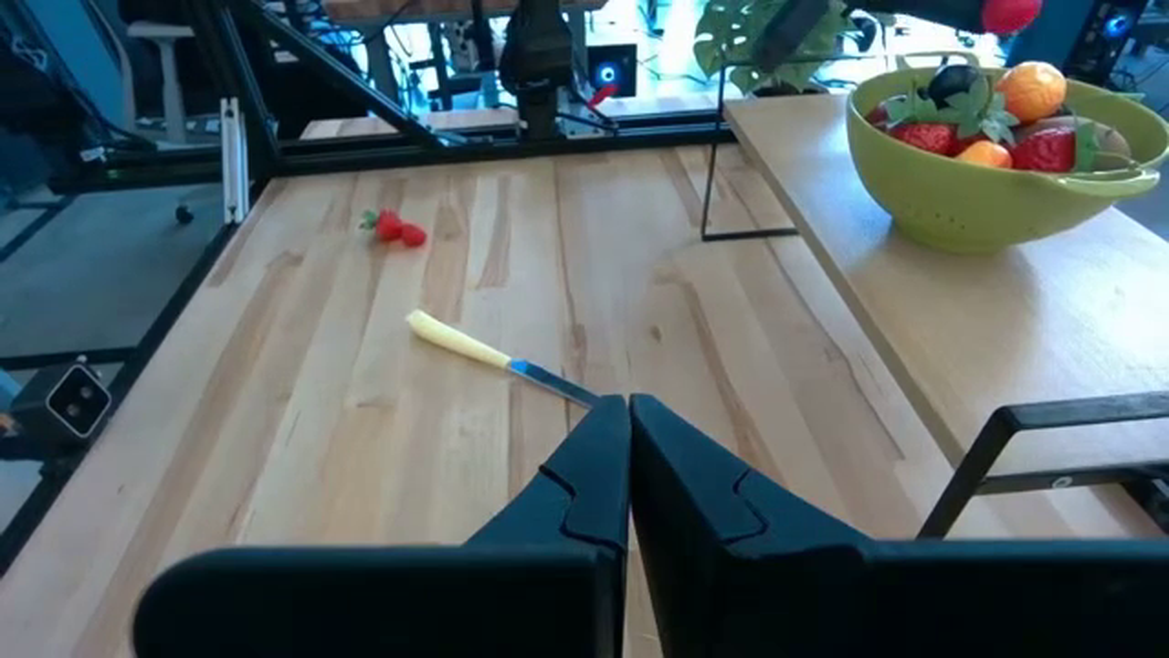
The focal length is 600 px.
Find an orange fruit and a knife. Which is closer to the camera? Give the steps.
Orange fruit: at (1032, 84), depth ≈ 28.9 cm
Knife: at (435, 331), depth ≈ 51.3 cm
Depths: 28.9 < 51.3
Answer: orange fruit
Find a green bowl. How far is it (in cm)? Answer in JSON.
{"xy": [972, 209], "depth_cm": 28.6}
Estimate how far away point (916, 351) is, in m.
0.287
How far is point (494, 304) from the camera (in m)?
0.555
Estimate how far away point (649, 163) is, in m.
0.762
